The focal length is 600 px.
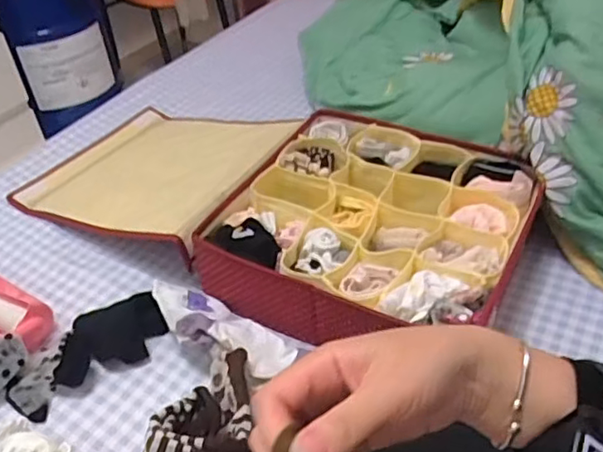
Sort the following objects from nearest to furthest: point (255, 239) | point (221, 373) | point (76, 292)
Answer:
point (221, 373) < point (255, 239) < point (76, 292)

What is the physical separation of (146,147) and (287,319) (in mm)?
483

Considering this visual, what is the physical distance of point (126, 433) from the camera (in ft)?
2.03

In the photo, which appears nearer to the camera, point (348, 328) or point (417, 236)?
point (348, 328)

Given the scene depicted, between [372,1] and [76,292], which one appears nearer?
[76,292]

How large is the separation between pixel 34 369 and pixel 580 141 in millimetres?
670

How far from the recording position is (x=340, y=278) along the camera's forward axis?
0.64 m

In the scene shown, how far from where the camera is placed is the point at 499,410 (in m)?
0.33

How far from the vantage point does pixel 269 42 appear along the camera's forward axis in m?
1.30

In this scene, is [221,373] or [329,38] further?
[329,38]

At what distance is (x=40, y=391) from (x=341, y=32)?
774mm

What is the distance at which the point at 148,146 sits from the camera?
1022mm

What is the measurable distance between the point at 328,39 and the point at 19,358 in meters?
0.73

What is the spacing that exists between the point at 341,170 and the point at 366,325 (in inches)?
10.72

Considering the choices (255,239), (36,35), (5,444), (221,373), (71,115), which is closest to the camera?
(5,444)

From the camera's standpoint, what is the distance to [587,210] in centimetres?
70.1

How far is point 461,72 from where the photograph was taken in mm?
869

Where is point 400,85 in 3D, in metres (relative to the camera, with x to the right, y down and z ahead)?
(0.149, -0.211, 0.899)

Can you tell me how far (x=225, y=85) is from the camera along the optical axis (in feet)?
3.87

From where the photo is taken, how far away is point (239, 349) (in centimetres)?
62.0

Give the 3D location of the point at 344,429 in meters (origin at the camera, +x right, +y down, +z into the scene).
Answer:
(0.020, 0.092, 0.272)

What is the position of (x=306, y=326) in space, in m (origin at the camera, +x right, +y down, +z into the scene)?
(0.006, 0.113, 0.670)

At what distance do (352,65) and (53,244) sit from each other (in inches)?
21.62
